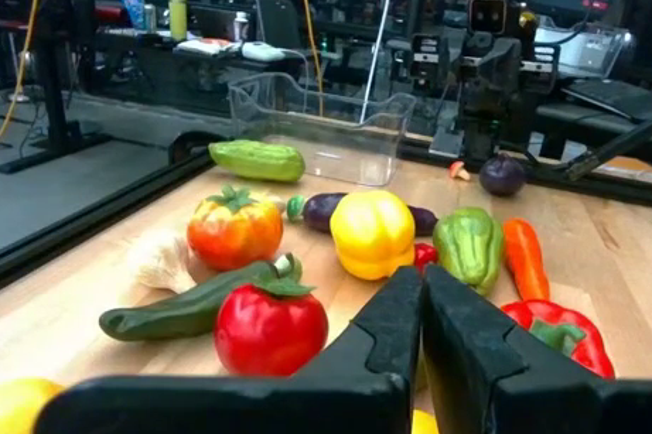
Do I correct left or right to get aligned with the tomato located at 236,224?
It's left for the tomato located at 236,224.
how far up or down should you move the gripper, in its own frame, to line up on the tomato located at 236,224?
Go 9.4cm down.
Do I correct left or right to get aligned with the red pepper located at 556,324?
It's right for the red pepper located at 556,324.
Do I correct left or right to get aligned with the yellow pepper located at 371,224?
It's left for the yellow pepper located at 371,224.
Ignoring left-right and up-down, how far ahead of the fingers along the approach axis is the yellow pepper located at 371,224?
Something like 27.9cm.
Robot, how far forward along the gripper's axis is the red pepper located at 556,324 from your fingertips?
Approximately 14.1cm.
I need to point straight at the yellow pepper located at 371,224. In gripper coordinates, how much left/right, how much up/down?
Go 1.9cm to the left and 10.1cm down.
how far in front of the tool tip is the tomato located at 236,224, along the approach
Looks like 26.2cm.
